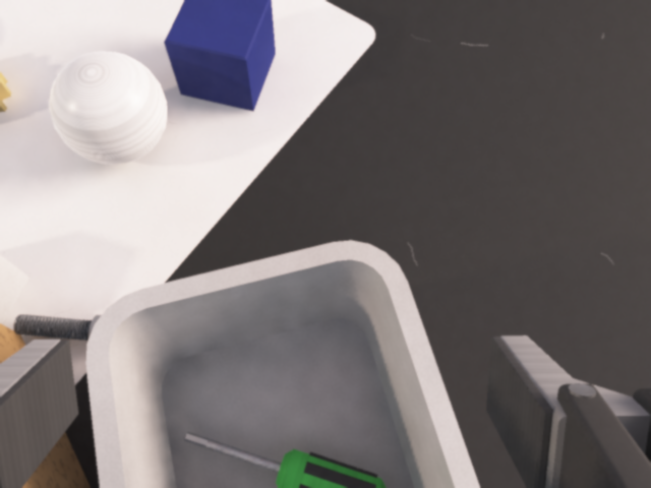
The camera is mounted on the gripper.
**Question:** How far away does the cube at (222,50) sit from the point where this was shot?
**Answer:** Maybe 296 mm.

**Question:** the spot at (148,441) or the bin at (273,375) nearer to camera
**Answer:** Pretty sure it's the spot at (148,441).

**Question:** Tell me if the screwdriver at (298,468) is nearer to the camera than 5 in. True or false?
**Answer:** False

